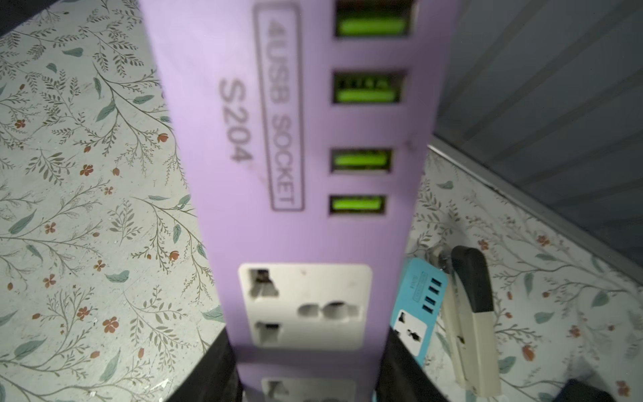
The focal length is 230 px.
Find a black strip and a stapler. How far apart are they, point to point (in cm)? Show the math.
Black strip: pixel (557, 63), depth ≈ 23.2 cm
Stapler: pixel (467, 303), depth ≈ 25.0 cm
Gap in the image plane ≈ 25.1 cm
Depth gap = 25.0 - 23.2 = 1.8 cm
Straight-line distance = sqrt(gap in the image plane^2 + depth gap^2) = sqrt(25.1^2 + 1.8^2) = 25.2 cm
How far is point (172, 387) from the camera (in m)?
0.248
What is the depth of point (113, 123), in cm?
33.5
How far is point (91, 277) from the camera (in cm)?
27.4
